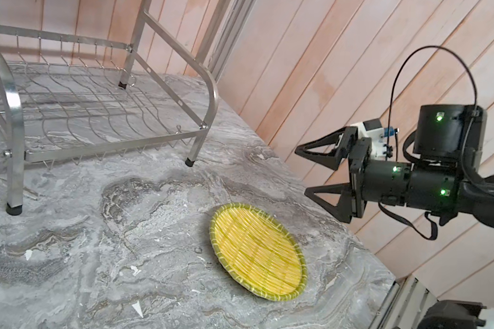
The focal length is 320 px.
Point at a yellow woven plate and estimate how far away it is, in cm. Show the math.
Location: (258, 251)
Edges: (216, 210), (299, 294)
Size in the image = sqrt((299 - 216)^2 + (294 - 210)^2) = 118 px
Actual size: about 17.8 cm
Distance from the camera = focal length * actual size / size in the image = 320 * 17.8 / 118 = 48.3 cm
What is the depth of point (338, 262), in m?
0.624
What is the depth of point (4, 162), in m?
0.410
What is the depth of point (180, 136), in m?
0.487
